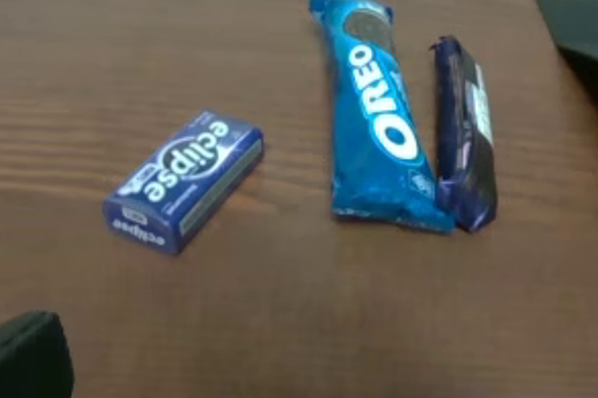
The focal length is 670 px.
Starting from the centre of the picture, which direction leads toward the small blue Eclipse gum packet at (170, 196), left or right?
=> left
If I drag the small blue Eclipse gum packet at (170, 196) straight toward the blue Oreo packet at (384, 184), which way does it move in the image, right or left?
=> right
